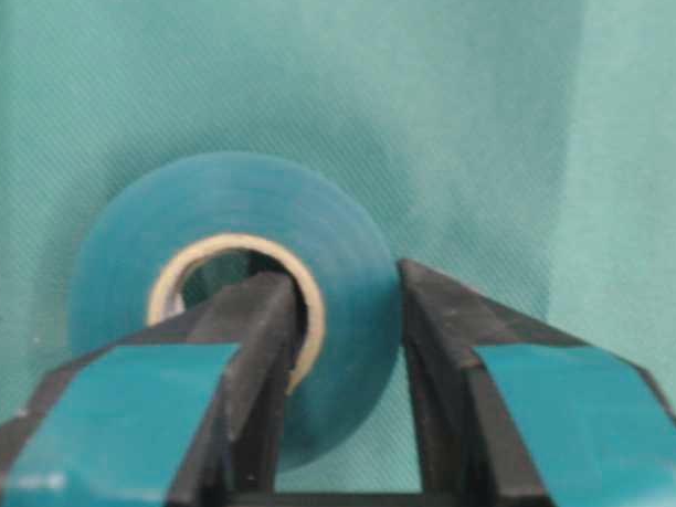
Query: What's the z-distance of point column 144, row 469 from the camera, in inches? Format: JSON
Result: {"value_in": 2.8}
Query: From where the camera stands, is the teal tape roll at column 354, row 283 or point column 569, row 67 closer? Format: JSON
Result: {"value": "teal tape roll at column 354, row 283"}
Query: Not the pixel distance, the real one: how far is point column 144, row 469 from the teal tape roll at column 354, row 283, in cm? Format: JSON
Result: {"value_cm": 6.9}
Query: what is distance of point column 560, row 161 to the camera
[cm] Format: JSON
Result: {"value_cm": 16.2}
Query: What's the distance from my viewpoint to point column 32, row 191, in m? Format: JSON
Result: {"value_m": 0.151}
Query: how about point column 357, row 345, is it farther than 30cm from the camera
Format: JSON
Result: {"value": false}
